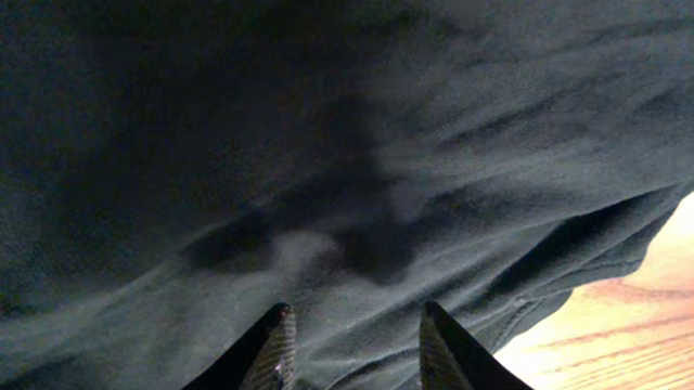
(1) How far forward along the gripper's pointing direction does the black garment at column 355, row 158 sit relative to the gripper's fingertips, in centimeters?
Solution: 2.7 centimeters
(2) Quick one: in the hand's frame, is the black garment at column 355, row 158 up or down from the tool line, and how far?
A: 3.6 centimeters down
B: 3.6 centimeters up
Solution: B
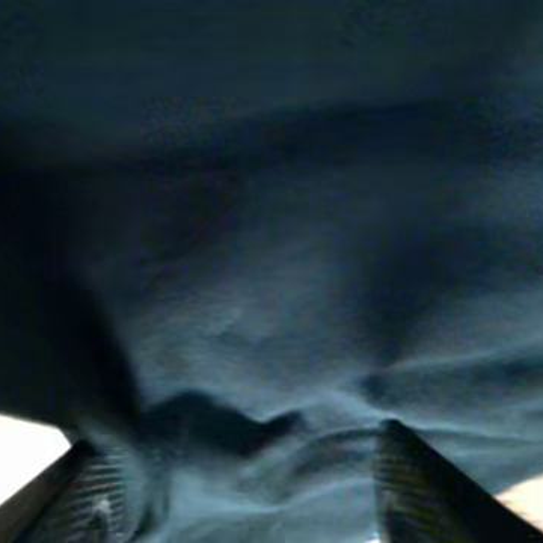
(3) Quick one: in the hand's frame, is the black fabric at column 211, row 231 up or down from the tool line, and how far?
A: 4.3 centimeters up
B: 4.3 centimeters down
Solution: A
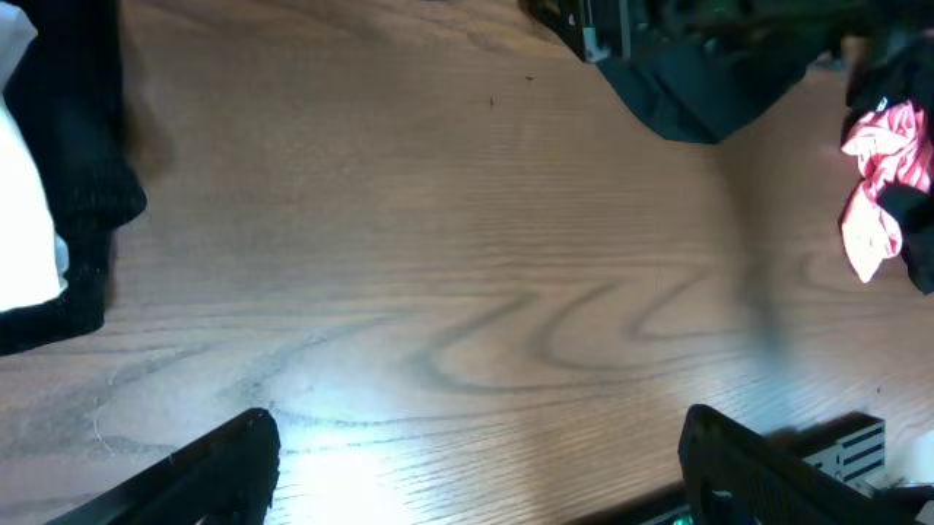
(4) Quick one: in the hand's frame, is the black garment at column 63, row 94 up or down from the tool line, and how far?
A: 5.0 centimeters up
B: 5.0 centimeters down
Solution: A
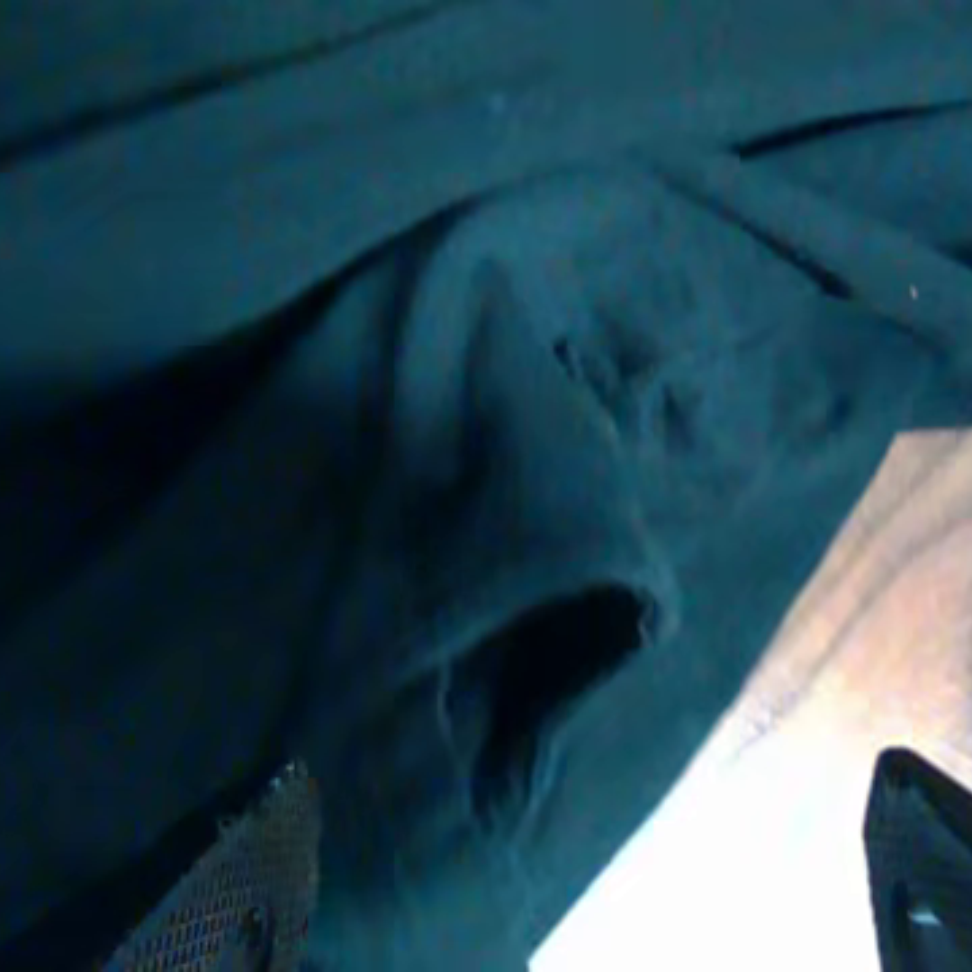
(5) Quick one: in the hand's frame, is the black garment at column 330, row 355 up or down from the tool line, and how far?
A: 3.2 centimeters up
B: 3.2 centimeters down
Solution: A
